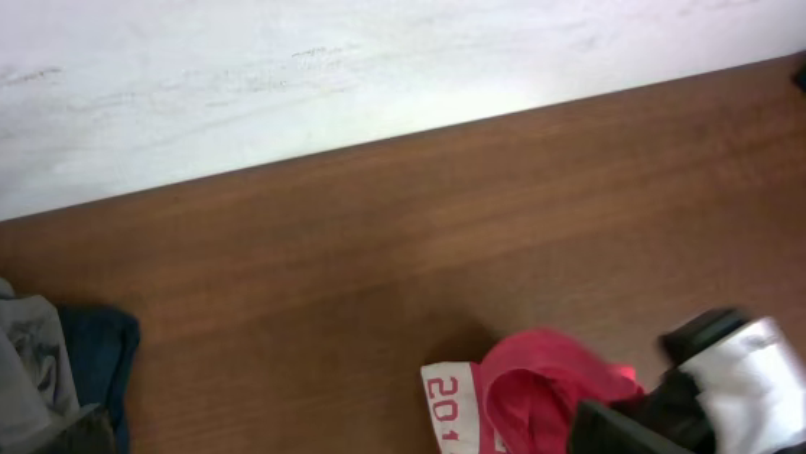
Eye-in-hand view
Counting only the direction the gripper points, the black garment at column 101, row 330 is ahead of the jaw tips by 24.4 cm.
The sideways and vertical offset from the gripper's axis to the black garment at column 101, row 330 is 19.7 cm to the left and 14.5 cm down.
